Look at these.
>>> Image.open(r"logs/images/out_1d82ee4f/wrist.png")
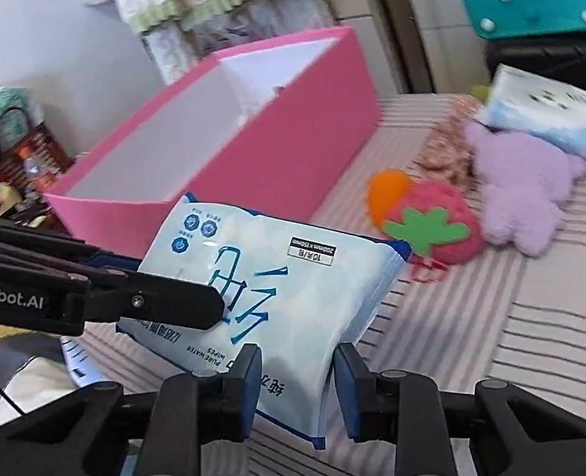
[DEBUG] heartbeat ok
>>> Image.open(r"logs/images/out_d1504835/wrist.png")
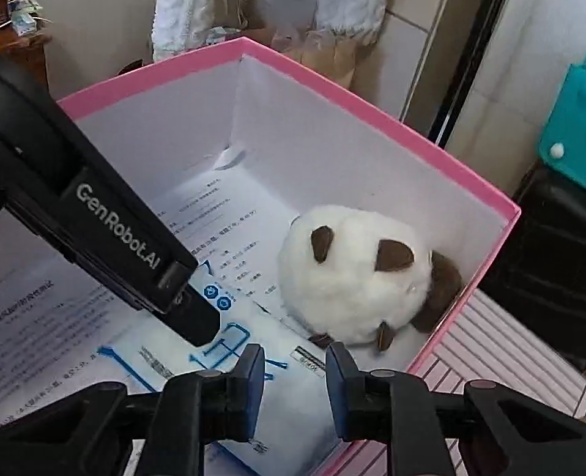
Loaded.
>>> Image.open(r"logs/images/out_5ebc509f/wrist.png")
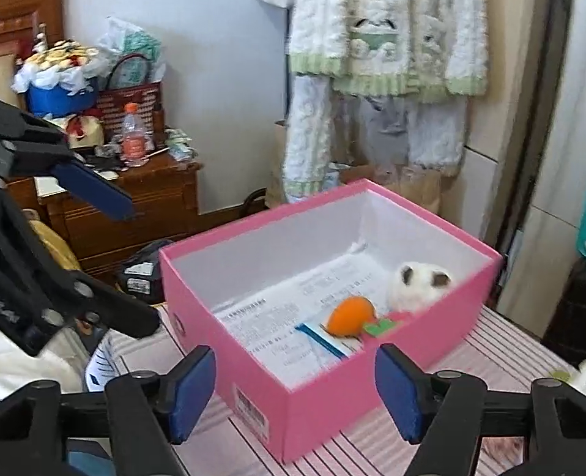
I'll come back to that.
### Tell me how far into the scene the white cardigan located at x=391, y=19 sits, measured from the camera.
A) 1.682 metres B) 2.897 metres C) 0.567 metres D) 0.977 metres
D)

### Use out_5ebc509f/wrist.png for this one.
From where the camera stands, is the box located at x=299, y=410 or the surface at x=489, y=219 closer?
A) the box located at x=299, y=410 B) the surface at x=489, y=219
A)

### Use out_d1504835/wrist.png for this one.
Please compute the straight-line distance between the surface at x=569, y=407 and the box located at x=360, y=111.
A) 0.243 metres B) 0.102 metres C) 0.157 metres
A)

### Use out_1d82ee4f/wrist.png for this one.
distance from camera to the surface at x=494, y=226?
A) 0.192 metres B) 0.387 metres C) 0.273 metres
C)

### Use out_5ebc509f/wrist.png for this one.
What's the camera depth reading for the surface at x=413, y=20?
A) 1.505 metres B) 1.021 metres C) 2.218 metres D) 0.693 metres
B)

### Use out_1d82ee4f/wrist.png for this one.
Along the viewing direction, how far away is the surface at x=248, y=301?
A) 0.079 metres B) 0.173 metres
B)

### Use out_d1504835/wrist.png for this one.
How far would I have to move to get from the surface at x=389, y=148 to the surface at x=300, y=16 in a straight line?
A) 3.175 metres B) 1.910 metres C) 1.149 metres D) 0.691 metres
C)

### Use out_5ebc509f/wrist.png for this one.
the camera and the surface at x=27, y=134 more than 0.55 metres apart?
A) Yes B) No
B)

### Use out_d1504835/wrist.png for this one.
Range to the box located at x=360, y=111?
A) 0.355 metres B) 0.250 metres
B)

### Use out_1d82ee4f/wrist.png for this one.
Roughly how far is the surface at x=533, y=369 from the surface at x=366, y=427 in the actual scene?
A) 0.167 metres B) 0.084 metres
A)

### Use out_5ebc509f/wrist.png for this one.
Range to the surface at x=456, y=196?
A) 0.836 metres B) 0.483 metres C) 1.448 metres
C)

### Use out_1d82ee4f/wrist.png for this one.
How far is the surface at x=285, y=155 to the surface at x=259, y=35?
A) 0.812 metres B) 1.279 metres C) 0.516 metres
B)

